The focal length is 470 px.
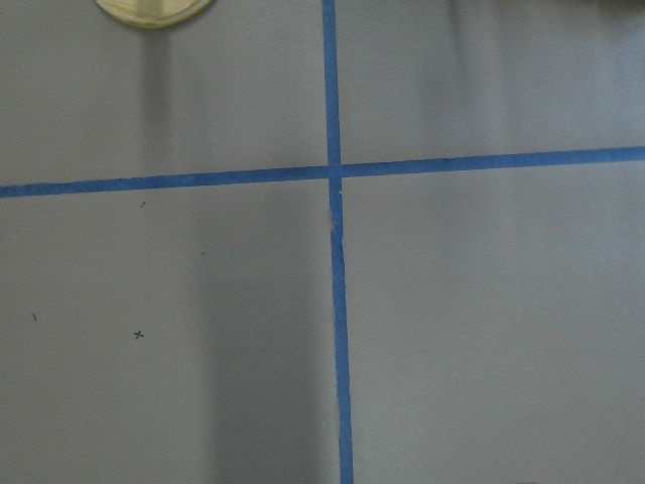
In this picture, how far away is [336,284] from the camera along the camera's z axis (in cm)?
36.6

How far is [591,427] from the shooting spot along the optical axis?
34.4 centimetres

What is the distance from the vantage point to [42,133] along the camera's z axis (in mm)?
395

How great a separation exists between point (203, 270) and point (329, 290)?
10.3 centimetres

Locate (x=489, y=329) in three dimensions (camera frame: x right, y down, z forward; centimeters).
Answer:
(12.6, 6.7, 35.4)

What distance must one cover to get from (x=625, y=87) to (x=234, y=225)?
0.318 metres

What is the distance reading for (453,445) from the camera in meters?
0.353

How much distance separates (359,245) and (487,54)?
17.8 centimetres

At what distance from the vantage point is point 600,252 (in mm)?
348

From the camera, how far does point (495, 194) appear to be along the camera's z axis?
35.7cm

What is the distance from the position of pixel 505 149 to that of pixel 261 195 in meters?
0.193

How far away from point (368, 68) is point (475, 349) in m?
0.234

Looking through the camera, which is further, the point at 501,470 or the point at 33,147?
the point at 33,147

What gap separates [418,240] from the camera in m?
0.361

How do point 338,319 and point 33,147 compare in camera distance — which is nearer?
point 338,319

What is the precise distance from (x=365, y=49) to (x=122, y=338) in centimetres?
30.5

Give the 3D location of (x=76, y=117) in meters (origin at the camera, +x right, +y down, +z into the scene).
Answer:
(-0.209, -0.104, 0.393)

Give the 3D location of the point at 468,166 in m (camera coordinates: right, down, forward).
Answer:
(0.111, -0.057, 0.359)

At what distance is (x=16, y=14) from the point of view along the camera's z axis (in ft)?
1.317

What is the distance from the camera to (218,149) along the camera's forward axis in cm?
37.9

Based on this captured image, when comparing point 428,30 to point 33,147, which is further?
point 33,147
